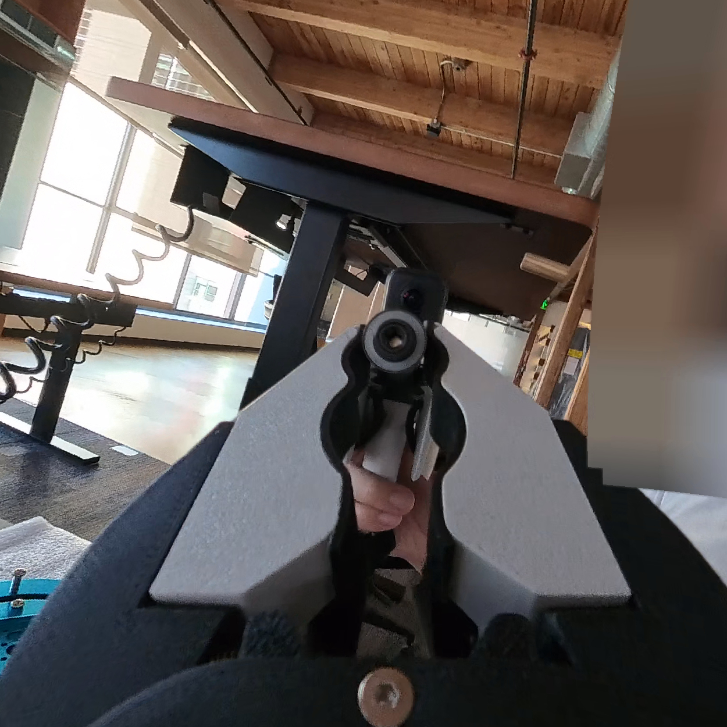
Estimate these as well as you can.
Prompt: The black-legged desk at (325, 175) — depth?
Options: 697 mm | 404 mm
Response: 697 mm

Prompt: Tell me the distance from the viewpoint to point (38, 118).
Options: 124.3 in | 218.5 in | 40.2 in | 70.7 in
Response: 124.3 in

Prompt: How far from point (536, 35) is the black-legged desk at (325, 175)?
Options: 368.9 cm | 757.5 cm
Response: 368.9 cm

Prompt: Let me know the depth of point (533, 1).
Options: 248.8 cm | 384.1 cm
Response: 248.8 cm

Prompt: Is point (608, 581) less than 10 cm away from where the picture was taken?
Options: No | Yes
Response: Yes

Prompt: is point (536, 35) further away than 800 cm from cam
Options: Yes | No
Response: No

